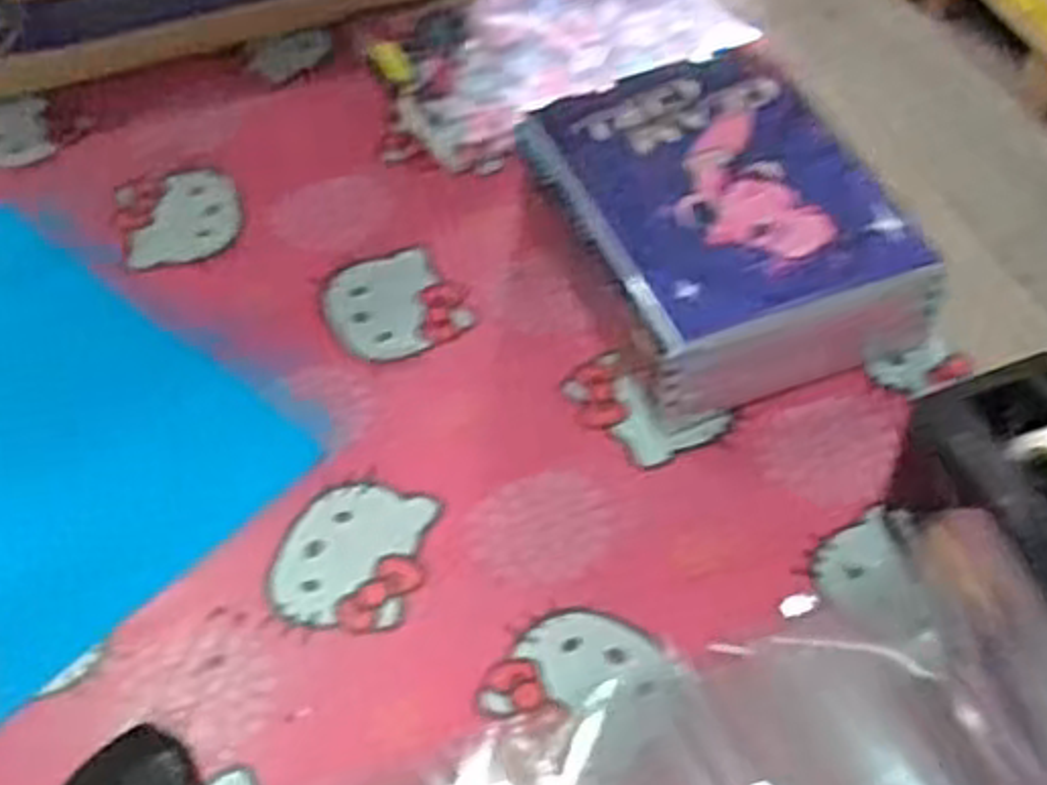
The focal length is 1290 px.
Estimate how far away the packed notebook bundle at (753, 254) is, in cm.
69.1
